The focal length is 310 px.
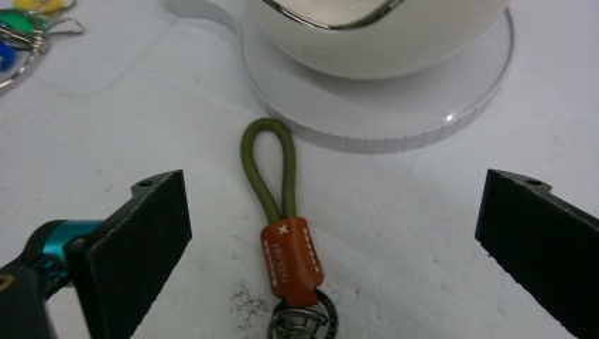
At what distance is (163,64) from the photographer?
0.217 m

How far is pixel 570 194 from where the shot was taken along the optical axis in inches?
5.92

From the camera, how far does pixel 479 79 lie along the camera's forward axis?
0.556 ft

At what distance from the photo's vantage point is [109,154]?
190 mm

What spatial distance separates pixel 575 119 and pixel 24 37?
374mm

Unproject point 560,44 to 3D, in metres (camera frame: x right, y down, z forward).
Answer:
(0.161, -0.077, 0.188)

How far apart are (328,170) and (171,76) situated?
0.130 m

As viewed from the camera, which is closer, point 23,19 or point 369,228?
point 369,228

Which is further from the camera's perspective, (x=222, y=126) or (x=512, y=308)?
(x=222, y=126)

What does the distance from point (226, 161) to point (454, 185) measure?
124mm

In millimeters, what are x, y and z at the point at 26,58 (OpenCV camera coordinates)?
(-210, -85, 235)

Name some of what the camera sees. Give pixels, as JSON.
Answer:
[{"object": "olive cord keychain", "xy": [277, 185]}, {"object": "dark metal ring", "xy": [304, 324]}]

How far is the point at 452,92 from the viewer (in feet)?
0.549

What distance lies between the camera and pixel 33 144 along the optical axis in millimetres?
199

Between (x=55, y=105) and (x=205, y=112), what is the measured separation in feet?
0.366

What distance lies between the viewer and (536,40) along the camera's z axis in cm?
19.2

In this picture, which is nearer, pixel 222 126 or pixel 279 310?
pixel 279 310

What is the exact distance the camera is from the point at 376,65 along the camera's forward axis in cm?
13.3
